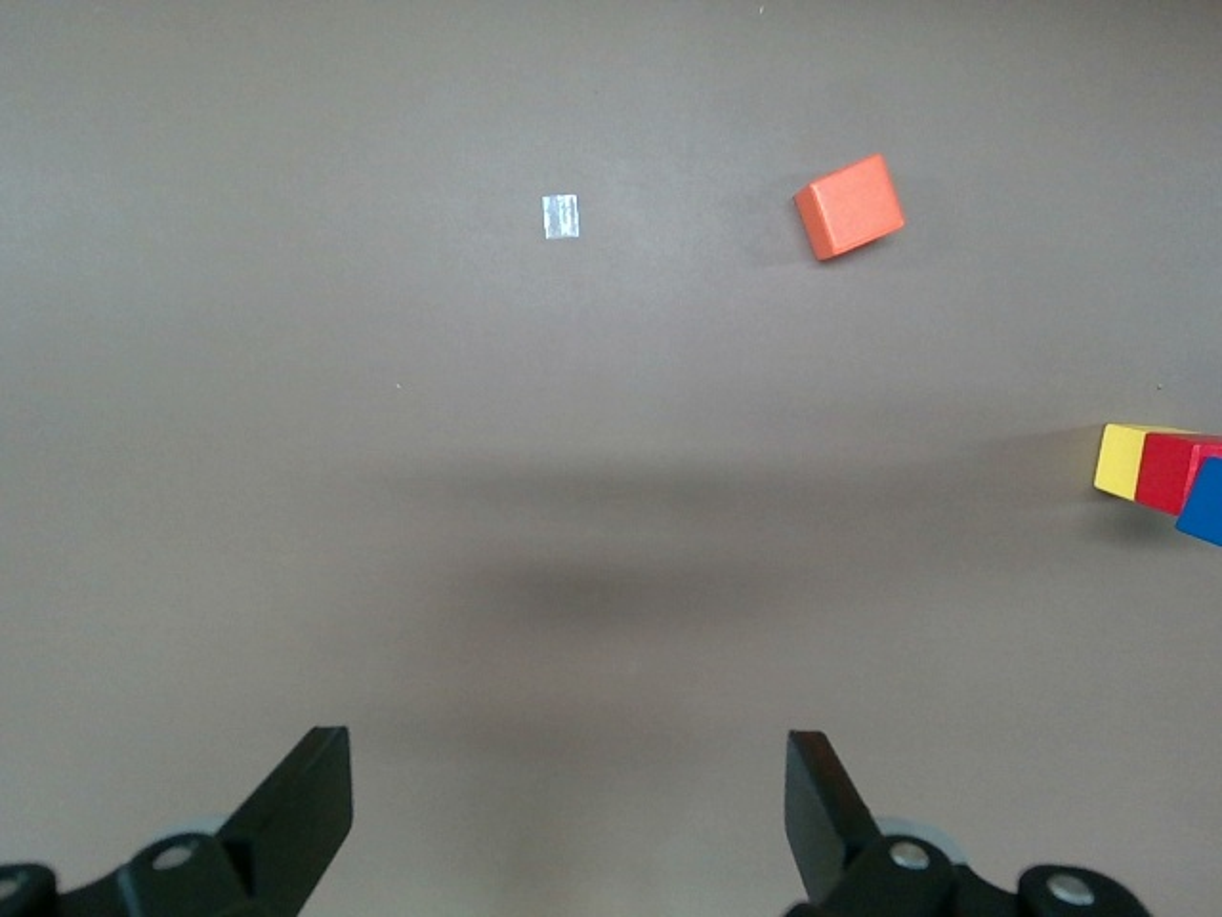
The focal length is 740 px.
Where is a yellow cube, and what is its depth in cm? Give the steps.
Position in the image: (1121, 444)
Edge pixels: (1129, 499), (1144, 426)
Apparent span = sqrt((1144 - 1129)^2 + (499 - 426)^2) = 75 px
True span: about 5.2 cm
Distance = focal length * true span / apparent span = 740 * 5.2 / 75 = 51.3 cm
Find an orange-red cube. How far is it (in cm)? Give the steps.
Position in the image: (850, 205)
Edge pixels: (807, 225), (893, 189)
Apparent span = sqrt((893 - 807)^2 + (225 - 189)^2) = 93 px
True span: about 5.7 cm
Distance = focal length * true span / apparent span = 740 * 5.7 / 93 = 45.4 cm
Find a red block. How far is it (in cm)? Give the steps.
Position in the image: (1173, 457)
Edge pixels: (1172, 512), (1184, 435)
Apparent span = sqrt((1184 - 1172)^2 + (512 - 435)^2) = 78 px
True span: about 5.0 cm
Distance = focal length * true span / apparent span = 740 * 5.0 / 78 = 47.4 cm
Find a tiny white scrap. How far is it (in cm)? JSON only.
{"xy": [562, 220], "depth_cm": 53.2}
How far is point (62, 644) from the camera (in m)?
0.608
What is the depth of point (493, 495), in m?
0.573
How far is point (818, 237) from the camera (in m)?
0.505
